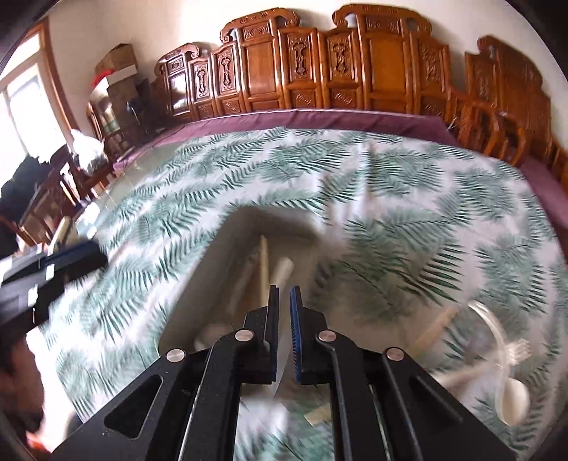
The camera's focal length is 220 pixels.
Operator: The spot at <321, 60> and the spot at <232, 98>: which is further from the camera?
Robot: The spot at <232, 98>
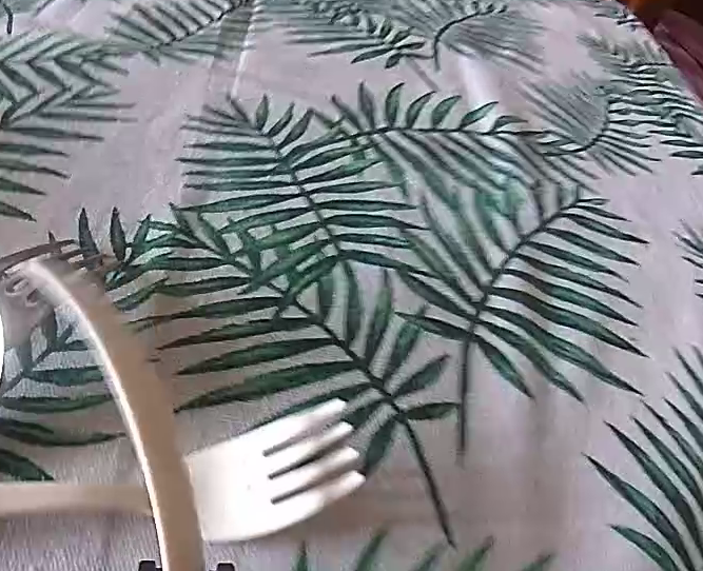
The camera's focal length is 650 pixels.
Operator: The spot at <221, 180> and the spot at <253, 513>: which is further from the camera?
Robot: The spot at <221, 180>
